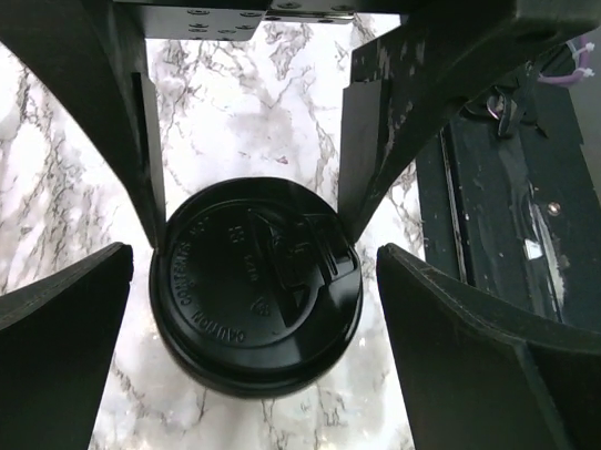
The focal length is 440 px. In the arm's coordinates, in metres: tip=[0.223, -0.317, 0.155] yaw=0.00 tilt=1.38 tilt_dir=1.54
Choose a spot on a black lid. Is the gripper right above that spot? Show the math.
Black lid: at (257, 277)
Where the gripper would land: (249, 271)
Offset right in the image ≈ 0.003 m
Offset up in the image ≈ -0.002 m
Image right, in the arm's axes = (cos(yaw), sin(yaw)) = (cos(0.00), sin(0.00)) = (1.000, 0.000)
Image up, in the arm's axes = (-sin(yaw), cos(yaw)) = (0.000, 1.000)
Move = offset right × image right + offset up × image up = 0.003 × (1.000, 0.000) + (-0.002) × (0.000, 1.000) = (0.003, -0.002) m
Goal = tip + move = (0.223, -0.317) + (0.003, -0.002) = (0.226, -0.319) m
Distance to move = √(0.003² + (-0.002)²) = 0.004 m
Lined up (within 0.02 m)? 0.004 < 0.02, so yes
